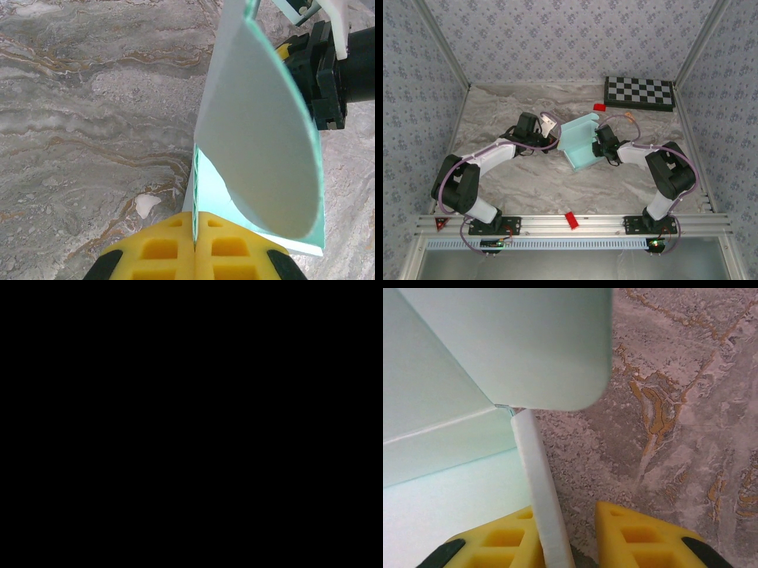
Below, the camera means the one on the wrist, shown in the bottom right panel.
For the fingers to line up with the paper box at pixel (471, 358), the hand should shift 0.02 m to the left.
